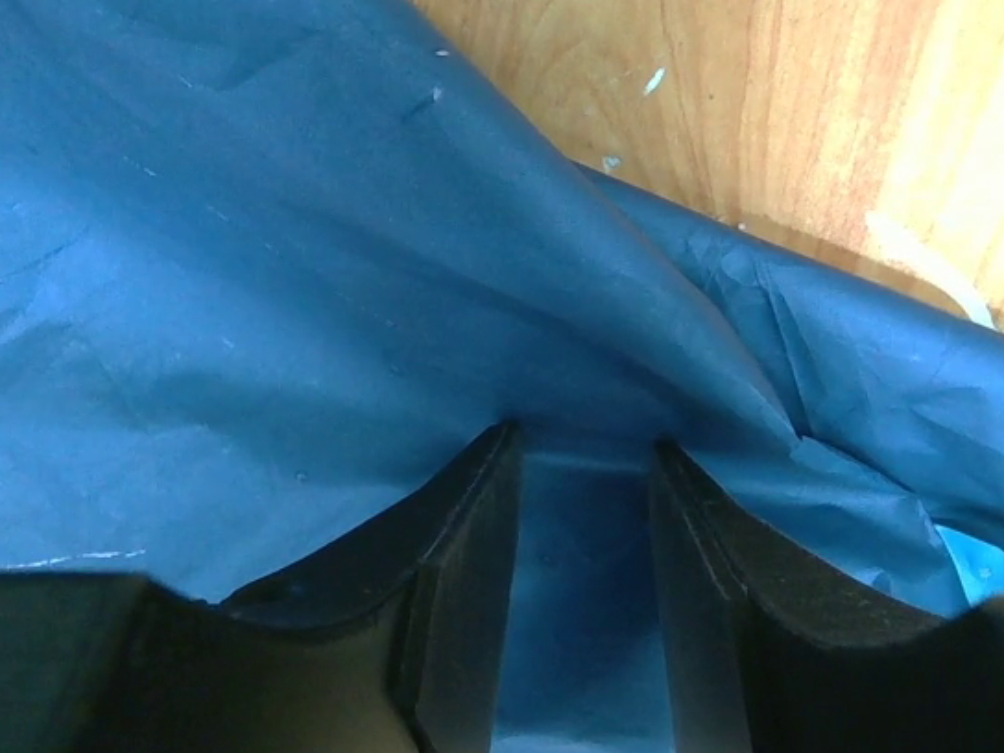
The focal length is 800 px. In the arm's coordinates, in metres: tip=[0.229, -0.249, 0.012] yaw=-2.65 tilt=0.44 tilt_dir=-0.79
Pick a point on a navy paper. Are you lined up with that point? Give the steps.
Navy paper: pixel (202, 255)
Where the gripper would land: (573, 454)
Offset right in the image ≈ -0.064 m
Offset up in the image ≈ 0.038 m
Image right, in the arm's axes = (cos(yaw), sin(yaw)) = (cos(-2.65), sin(-2.65)) = (-0.882, -0.472)
Image up, in the arm's axes = (-sin(yaw), cos(yaw)) = (0.472, -0.882)
Move = offset right × image right + offset up × image up = -0.064 × (-0.882, -0.472) + 0.038 × (0.472, -0.882) = (0.074, -0.003) m
New position = tip + move = (0.229, -0.249) + (0.074, -0.003) = (0.303, -0.252) m
Distance to move = √(0.074² + (-0.003)²) = 0.074 m
Lined up (within 0.02 m)? 0.074 ≥ 0.02, so no
